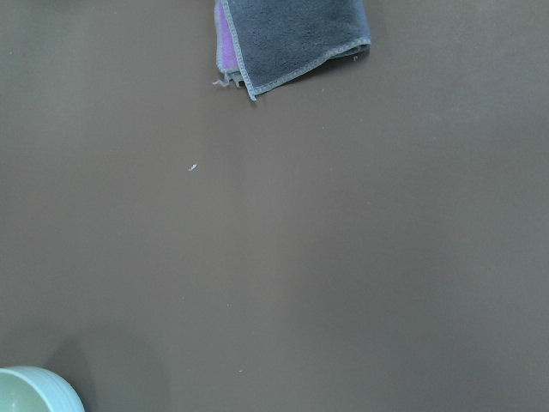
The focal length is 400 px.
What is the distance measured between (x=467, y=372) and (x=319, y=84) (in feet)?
0.806

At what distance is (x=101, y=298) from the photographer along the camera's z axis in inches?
15.18

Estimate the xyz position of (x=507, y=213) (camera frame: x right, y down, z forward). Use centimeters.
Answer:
(16.4, 0.6, 28.1)

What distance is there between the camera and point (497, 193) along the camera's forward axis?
28.4 cm

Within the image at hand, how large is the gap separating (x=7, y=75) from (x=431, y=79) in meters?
0.441

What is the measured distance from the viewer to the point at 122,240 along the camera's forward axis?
1.249ft

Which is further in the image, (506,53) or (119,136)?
(119,136)

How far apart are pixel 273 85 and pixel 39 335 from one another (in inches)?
13.55

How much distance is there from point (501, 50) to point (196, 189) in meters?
0.264

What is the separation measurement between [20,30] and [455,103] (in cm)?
45.4

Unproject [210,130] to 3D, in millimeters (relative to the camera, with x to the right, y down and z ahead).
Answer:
(-58, -67, 356)

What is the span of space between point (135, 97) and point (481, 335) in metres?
0.359

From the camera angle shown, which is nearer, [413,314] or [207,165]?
[413,314]

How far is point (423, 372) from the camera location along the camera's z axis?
29.4cm

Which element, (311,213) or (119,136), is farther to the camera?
(119,136)

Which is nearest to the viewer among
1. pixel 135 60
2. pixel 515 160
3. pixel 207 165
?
pixel 515 160

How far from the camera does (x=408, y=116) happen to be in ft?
0.999

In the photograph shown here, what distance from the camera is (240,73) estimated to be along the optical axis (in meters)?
0.343

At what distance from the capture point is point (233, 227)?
13.61 inches

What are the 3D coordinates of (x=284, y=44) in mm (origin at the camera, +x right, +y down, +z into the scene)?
(7, -133, 328)

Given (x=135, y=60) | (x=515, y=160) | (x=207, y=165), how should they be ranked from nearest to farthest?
(x=515, y=160), (x=207, y=165), (x=135, y=60)

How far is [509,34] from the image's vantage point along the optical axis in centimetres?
28.5

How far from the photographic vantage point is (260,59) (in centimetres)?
33.4
